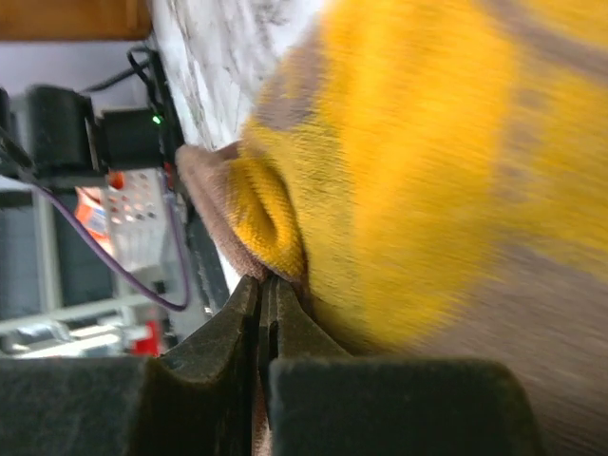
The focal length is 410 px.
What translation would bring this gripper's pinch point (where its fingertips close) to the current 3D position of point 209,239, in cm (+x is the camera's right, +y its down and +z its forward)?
(-6.5, -0.9, 19.1)

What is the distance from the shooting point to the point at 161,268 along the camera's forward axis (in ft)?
2.745

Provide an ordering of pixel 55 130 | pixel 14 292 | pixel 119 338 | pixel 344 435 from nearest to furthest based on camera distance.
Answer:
pixel 344 435 < pixel 55 130 < pixel 14 292 < pixel 119 338

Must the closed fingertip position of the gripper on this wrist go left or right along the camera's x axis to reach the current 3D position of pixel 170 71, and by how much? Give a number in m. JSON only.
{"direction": "left", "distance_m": 0.112}

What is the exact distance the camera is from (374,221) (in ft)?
0.305

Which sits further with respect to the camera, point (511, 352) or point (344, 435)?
point (511, 352)

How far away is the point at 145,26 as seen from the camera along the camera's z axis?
0.433 m

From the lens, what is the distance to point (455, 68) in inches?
2.76

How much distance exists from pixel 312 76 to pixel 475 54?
0.041m

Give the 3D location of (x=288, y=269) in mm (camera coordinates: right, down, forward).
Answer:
(-5, 13, 125)

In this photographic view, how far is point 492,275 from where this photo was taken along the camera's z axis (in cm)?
7.3

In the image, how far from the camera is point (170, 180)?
0.448 m

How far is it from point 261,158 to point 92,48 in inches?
16.02

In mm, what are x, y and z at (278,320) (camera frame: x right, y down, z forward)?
(-6, 22, 96)

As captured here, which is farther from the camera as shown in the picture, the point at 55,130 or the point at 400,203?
the point at 55,130

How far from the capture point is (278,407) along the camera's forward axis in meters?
0.031

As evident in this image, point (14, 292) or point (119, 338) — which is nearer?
point (14, 292)

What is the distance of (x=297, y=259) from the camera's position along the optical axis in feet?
0.406

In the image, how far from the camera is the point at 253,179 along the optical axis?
0.131 metres

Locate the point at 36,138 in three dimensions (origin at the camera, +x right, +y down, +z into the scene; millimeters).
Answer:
(-230, -77, 341)

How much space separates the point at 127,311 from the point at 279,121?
226.0 centimetres

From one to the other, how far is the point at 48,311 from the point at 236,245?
2241mm

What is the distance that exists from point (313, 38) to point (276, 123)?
2.6 centimetres

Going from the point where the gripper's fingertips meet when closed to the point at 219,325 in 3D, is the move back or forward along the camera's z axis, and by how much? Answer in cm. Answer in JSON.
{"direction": "back", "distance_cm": 5.5}

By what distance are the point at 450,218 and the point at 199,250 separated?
33.7 centimetres

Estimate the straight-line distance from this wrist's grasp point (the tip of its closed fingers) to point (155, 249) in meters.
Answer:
0.605

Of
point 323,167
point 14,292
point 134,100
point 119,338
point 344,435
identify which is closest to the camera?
point 344,435
